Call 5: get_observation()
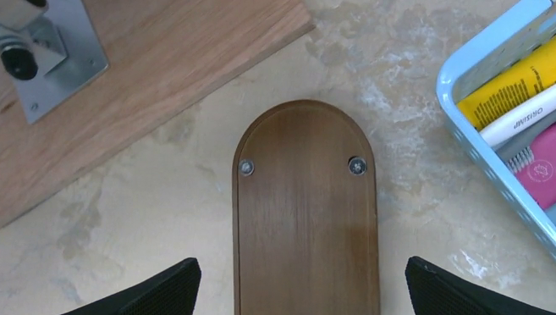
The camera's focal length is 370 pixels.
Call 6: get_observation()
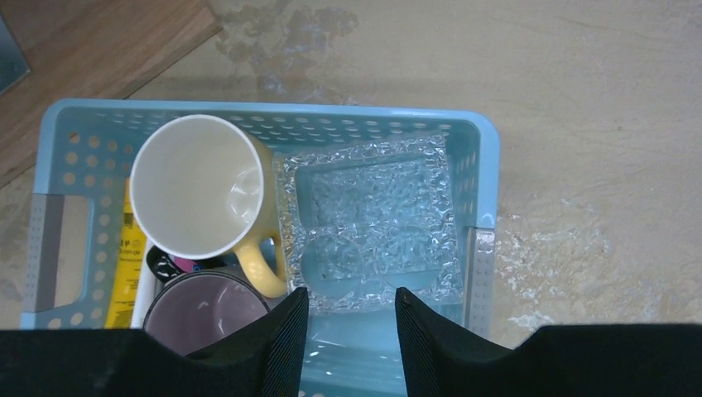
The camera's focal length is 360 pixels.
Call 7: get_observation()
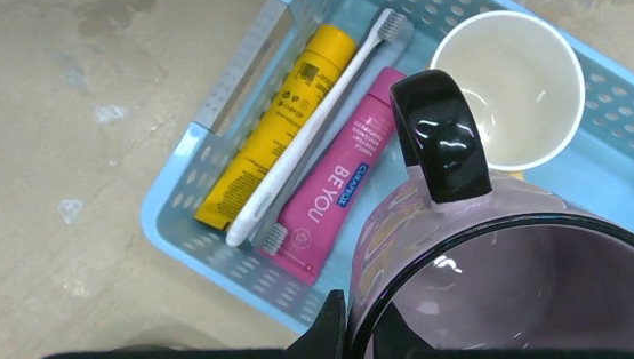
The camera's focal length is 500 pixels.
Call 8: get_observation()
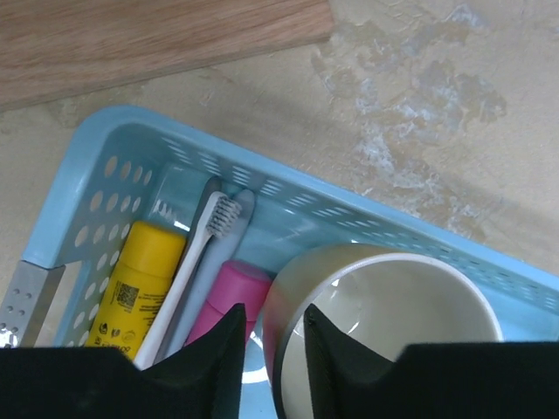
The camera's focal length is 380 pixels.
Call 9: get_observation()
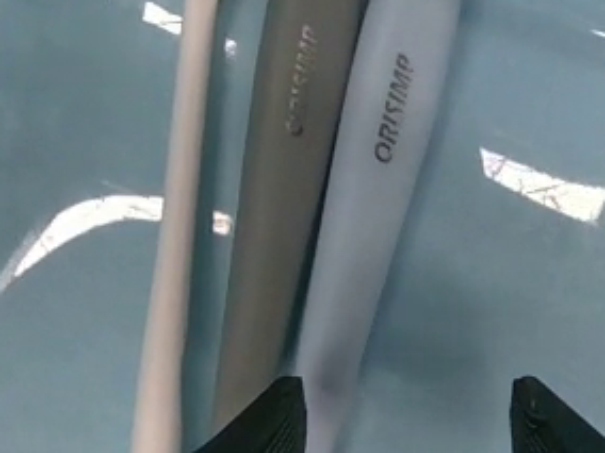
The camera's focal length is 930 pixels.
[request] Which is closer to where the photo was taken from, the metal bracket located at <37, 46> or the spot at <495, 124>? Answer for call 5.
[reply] the spot at <495, 124>
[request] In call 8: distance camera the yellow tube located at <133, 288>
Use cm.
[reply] 18.4 centimeters
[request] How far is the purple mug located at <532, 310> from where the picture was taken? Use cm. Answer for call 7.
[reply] 15.6 centimeters
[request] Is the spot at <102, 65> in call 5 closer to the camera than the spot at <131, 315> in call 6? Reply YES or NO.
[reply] NO
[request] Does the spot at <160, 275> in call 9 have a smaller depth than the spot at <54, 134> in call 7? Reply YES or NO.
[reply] YES
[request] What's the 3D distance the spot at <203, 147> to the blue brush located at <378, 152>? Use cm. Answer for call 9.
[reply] 3.1 centimeters
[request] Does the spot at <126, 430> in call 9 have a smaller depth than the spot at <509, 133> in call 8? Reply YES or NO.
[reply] YES
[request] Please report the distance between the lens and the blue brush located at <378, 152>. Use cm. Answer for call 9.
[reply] 15.6 centimeters
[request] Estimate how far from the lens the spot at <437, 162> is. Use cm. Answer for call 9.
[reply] 16.3 centimeters
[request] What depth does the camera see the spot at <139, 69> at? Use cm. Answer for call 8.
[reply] 20.4 centimeters
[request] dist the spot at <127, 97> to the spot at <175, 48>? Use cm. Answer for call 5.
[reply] 6.0 centimeters
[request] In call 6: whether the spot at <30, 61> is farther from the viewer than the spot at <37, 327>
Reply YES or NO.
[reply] YES
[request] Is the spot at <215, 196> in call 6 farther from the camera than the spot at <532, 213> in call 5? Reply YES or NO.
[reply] YES
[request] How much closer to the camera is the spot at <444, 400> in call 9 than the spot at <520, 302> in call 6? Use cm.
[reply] 9.7 centimeters
